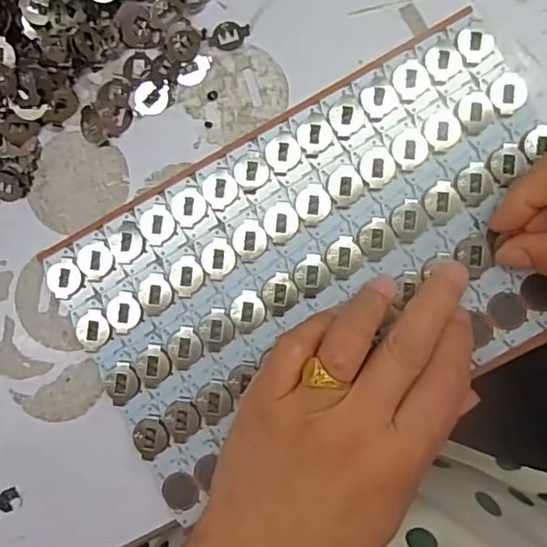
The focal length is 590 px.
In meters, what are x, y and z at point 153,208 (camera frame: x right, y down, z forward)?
(-0.061, -0.033, 0.296)

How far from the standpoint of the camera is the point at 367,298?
28.2 centimetres

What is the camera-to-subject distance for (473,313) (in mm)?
297

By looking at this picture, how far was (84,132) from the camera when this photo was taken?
300mm

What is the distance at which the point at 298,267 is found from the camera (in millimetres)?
297

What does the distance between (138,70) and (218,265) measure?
11.1 cm

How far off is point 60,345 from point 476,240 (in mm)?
215

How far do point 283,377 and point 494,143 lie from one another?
15.4cm

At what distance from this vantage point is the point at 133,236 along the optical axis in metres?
0.295

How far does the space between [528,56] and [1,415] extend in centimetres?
32.3

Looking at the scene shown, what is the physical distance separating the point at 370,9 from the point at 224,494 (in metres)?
0.248

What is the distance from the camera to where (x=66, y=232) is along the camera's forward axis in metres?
0.301

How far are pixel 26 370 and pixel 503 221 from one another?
245mm

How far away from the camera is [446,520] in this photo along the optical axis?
0.341 metres

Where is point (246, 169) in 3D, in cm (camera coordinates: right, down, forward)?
(-1.4, -5.3, 29.6)

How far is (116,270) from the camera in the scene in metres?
0.297

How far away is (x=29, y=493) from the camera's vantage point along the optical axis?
30.6 cm

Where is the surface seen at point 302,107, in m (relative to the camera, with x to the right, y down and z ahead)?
(0.015, -0.085, 0.298)
